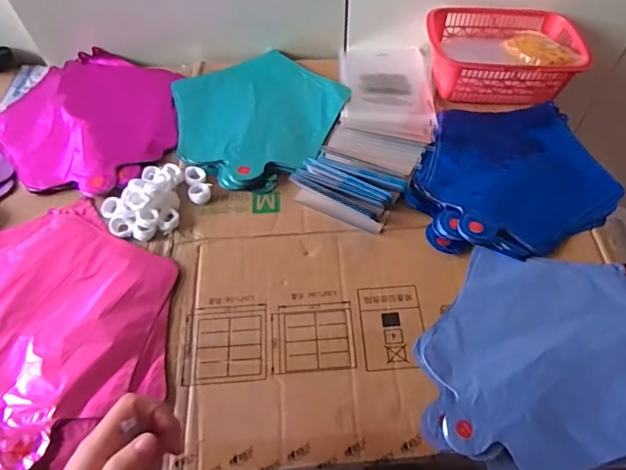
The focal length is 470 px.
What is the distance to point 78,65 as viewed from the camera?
2.410ft

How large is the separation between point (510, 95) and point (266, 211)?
0.38 metres

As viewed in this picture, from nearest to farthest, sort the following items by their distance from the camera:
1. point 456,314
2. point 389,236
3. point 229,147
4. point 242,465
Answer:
point 242,465
point 456,314
point 389,236
point 229,147

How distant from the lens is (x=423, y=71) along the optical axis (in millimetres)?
714

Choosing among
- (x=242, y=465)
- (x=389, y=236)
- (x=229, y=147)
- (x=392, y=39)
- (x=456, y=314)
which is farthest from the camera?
(x=392, y=39)

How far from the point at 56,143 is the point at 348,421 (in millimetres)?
498

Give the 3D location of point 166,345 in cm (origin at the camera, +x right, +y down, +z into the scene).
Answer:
(-14.7, 11.2, 47.9)

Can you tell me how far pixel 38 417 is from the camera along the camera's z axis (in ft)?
1.41

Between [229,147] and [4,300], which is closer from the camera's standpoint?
[4,300]

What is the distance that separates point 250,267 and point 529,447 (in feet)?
1.08

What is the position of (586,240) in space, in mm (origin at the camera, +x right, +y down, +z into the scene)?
(322, 6, 530)

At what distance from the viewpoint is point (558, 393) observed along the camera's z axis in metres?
0.43

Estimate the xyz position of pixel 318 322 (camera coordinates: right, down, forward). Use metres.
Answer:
(0.006, 0.092, 0.491)

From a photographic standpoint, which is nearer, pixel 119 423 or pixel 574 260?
pixel 119 423

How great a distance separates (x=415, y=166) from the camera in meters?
0.59

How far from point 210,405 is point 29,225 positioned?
0.31m

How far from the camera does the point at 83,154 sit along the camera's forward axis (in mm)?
612

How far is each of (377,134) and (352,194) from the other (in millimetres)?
109

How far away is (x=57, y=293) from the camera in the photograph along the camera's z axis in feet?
1.66

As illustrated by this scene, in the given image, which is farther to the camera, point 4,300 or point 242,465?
point 4,300

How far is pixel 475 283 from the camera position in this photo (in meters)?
0.50

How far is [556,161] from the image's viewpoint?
617 millimetres

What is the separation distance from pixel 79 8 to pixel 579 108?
855 mm
